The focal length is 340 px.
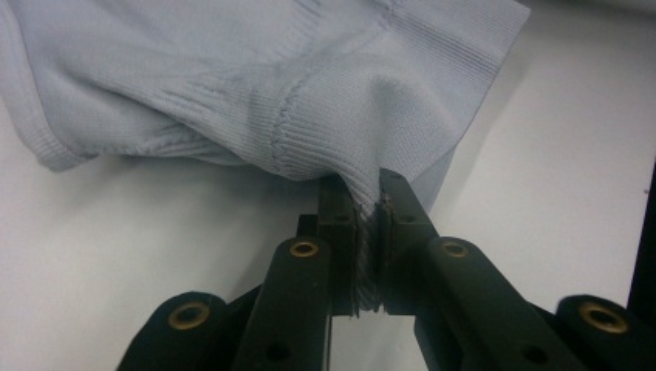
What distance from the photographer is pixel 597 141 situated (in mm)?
167

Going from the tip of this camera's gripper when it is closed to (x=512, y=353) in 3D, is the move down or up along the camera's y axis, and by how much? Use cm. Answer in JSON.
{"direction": "down", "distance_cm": 1.8}

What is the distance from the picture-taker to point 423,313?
0.241 ft

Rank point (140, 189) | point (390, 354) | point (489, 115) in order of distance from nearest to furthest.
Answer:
point (390, 354), point (140, 189), point (489, 115)

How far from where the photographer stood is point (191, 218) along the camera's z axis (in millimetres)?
145

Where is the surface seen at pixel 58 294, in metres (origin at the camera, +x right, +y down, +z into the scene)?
(-0.105, 0.043, 0.130)

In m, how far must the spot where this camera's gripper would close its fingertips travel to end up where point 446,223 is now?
0.06

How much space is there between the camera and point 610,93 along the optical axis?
181 mm

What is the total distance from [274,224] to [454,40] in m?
0.11

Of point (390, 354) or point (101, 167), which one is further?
point (101, 167)

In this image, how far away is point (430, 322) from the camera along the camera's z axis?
70 mm

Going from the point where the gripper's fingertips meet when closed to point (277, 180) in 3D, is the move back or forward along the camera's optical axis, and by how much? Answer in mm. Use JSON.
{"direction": "forward", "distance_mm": 41}

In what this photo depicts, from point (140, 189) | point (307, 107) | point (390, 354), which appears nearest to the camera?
point (307, 107)

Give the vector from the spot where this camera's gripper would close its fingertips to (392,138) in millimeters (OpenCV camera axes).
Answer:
(12, -23, 5)

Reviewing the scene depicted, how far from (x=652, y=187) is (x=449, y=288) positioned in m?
0.16

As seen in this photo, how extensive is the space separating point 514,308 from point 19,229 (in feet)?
0.60

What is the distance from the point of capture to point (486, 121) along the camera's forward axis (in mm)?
171

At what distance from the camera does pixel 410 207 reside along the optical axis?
8.6 cm

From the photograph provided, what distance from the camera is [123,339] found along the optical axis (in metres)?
0.12

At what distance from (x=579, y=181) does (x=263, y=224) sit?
0.15 metres

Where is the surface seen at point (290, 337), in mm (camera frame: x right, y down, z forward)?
(-6, 24, 52)

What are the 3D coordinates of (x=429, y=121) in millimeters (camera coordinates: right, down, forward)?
(38, -23, 122)

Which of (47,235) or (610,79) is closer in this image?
(47,235)

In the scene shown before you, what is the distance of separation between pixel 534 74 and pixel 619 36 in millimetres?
68

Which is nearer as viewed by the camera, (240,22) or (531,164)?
(240,22)

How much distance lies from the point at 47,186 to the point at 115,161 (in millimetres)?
30

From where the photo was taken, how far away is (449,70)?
0.14 meters
